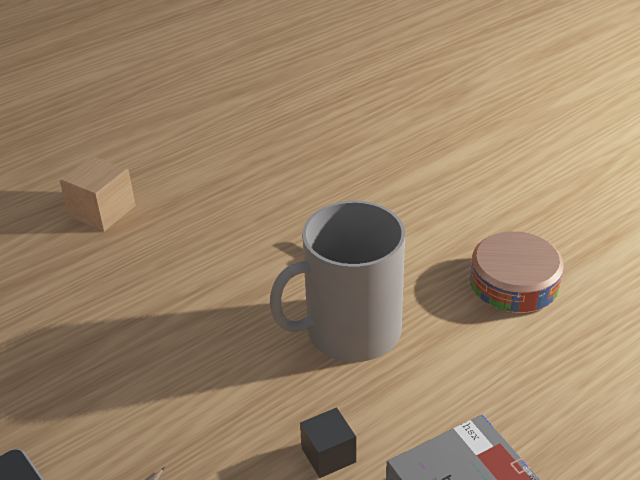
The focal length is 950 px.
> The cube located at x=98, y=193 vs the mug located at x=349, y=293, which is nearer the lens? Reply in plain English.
Of the cube located at x=98, y=193 and the mug located at x=349, y=293, nearest the camera position is the mug.
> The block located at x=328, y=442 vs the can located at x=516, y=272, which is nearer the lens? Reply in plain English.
Of the block located at x=328, y=442 and the can located at x=516, y=272, nearest the camera position is the block.
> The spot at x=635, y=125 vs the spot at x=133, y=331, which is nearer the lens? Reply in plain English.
Of the spot at x=635, y=125 and the spot at x=133, y=331, nearest the camera position is the spot at x=133, y=331.
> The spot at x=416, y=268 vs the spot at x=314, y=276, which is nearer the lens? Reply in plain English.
Of the spot at x=416, y=268 and the spot at x=314, y=276, nearest the camera position is the spot at x=314, y=276.
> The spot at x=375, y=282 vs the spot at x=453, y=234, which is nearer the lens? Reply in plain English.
Of the spot at x=375, y=282 and the spot at x=453, y=234, nearest the camera position is the spot at x=375, y=282.
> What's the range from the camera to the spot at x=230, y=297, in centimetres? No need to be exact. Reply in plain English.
The camera sees the spot at x=230, y=297 at a depth of 91 centimetres.
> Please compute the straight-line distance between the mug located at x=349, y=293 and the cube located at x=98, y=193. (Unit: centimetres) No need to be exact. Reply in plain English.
The distance from the mug located at x=349, y=293 to the cube located at x=98, y=193 is 32 centimetres.
